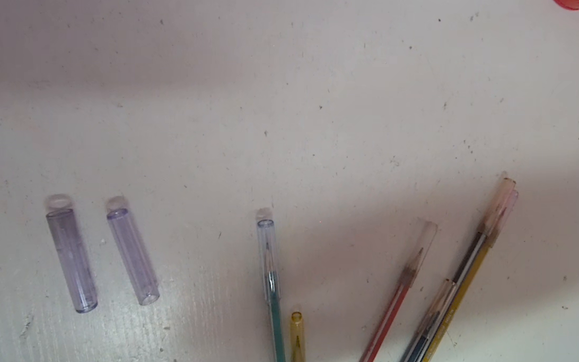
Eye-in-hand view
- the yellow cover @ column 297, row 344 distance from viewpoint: 22.4 cm
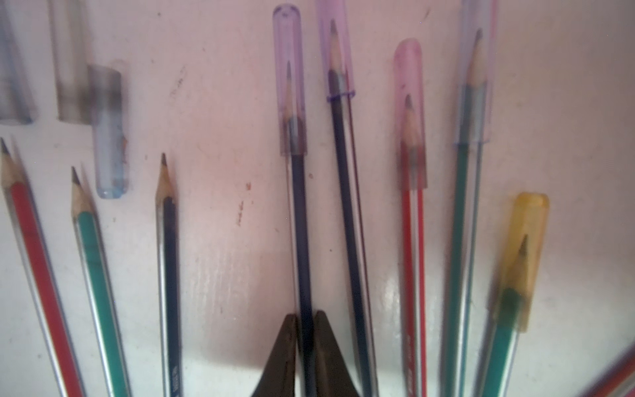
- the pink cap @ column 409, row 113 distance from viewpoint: 8.2 cm
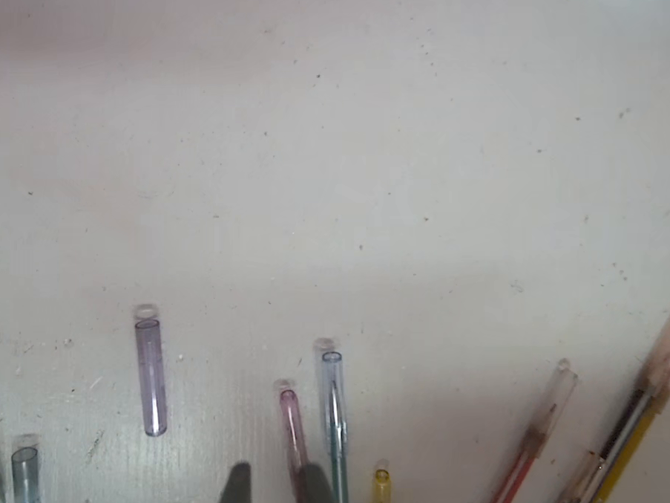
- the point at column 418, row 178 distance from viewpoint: 24.7 cm
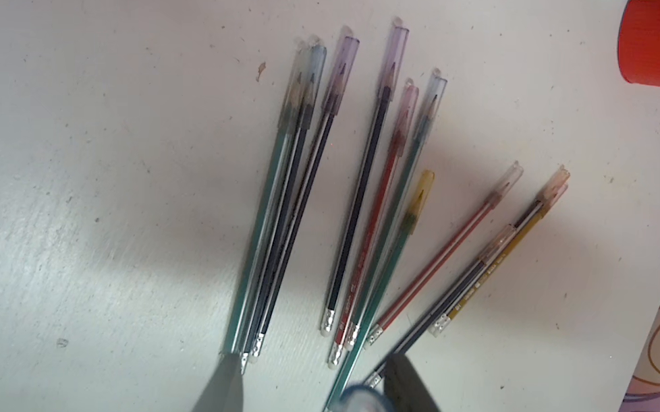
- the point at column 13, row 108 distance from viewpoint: 18.9 cm
